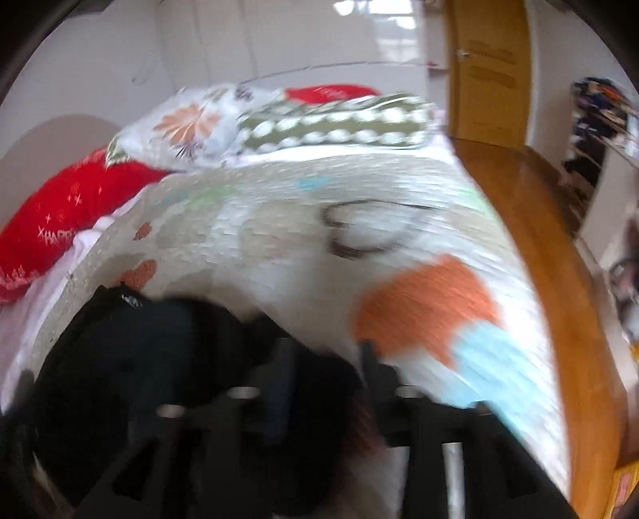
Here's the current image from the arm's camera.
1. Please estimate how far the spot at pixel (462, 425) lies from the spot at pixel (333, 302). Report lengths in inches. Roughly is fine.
5
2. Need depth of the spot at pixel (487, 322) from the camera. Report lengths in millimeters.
146
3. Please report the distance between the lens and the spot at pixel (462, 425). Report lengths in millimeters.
59
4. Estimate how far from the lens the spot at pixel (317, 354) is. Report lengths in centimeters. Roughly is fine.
16
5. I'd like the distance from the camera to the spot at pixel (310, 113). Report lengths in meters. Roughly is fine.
0.41
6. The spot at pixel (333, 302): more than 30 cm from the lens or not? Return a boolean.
False
